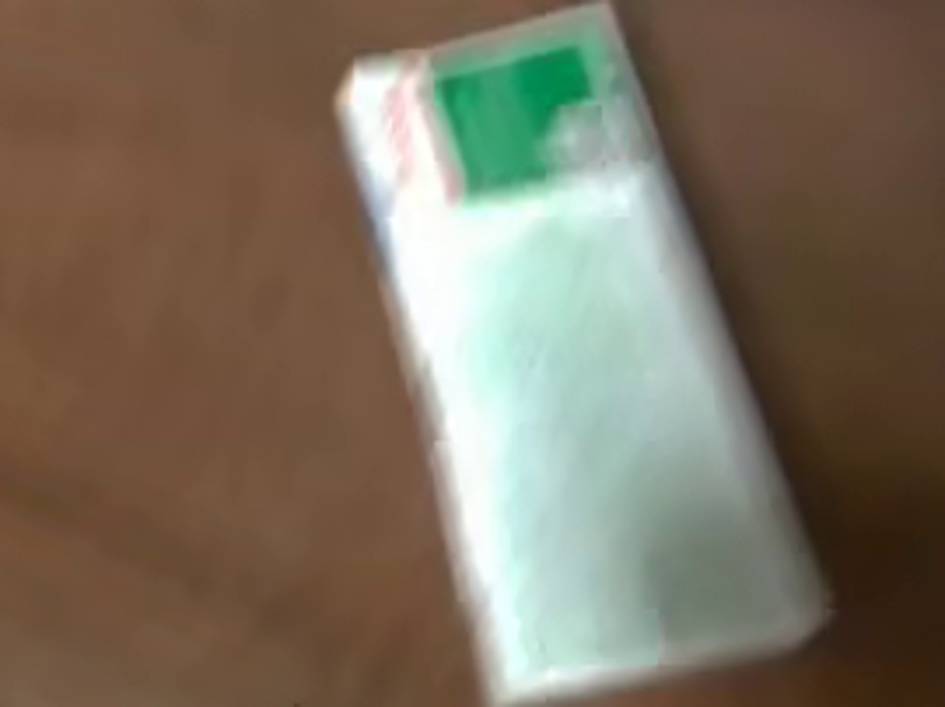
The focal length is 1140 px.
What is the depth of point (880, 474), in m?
0.209
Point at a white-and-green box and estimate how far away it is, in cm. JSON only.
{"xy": [586, 365], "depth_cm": 19.3}
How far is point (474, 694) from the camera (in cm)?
20.7
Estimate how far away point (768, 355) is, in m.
0.218
